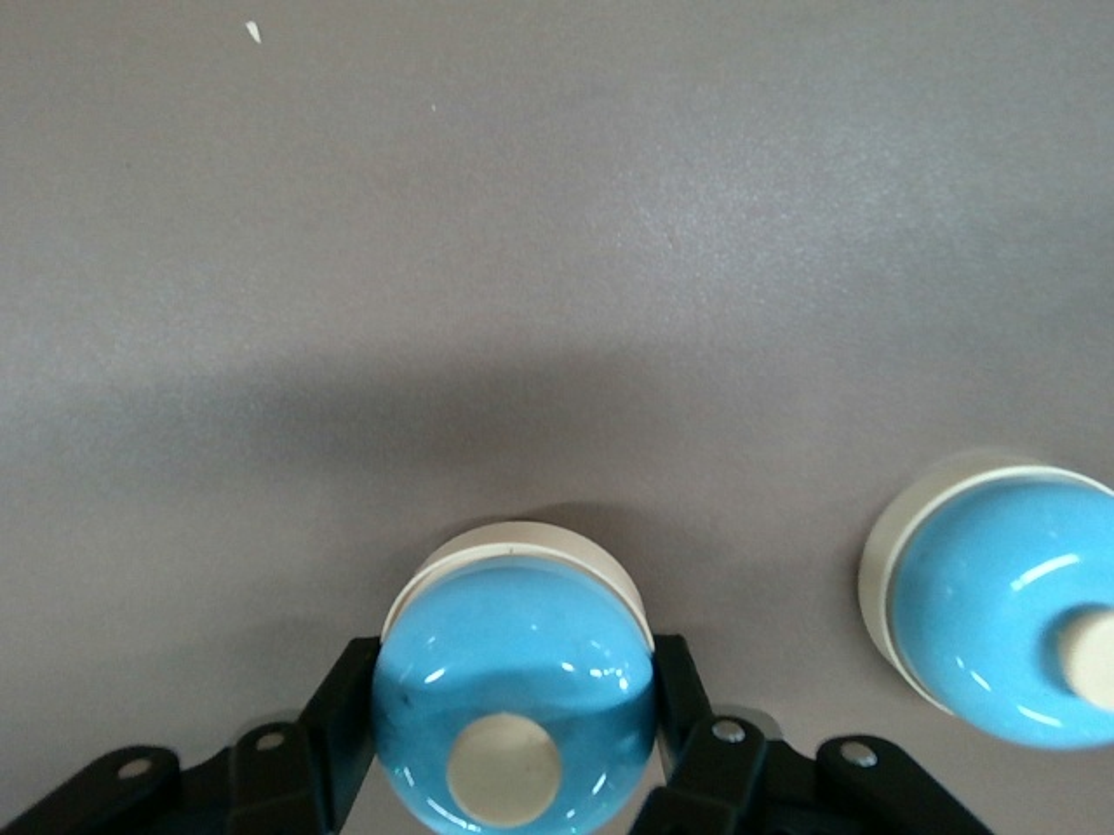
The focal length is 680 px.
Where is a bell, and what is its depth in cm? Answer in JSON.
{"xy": [514, 672], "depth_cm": 11.9}
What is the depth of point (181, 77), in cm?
15.9
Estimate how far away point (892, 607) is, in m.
0.152
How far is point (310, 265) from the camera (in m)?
0.164
